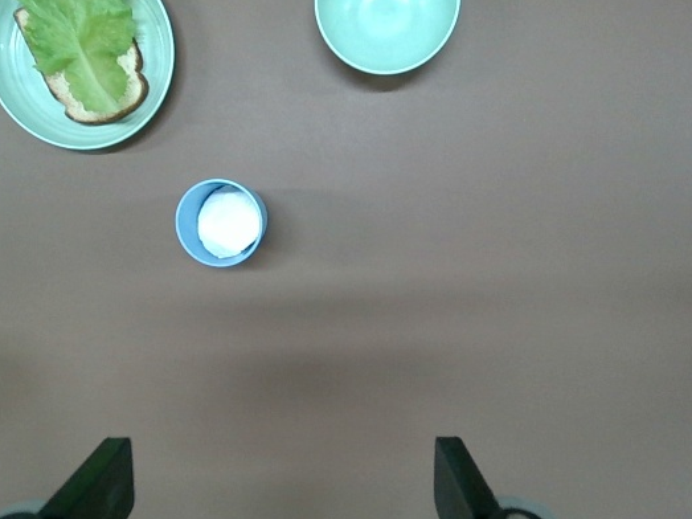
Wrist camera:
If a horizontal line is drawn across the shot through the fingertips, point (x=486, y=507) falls below it.
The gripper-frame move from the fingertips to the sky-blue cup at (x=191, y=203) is 11.4 cm left, 8.3 cm up and 34.5 cm forward.
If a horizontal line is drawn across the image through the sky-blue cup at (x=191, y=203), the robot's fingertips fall below it.
